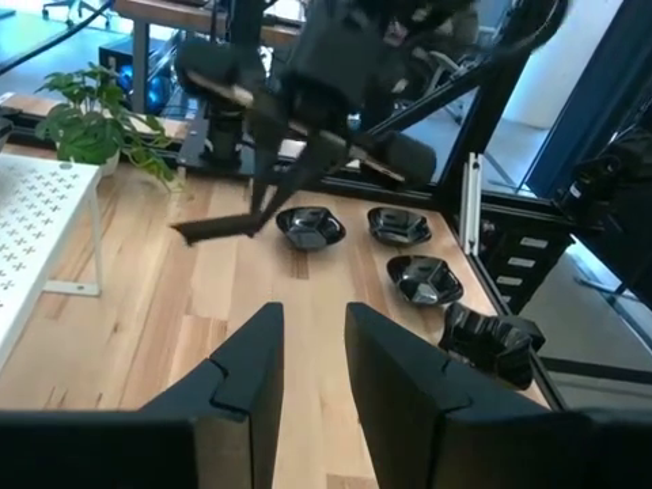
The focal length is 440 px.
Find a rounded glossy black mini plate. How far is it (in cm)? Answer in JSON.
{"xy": [309, 224], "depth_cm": 55.0}
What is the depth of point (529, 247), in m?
0.74
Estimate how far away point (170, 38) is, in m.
2.46
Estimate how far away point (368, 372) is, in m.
0.09
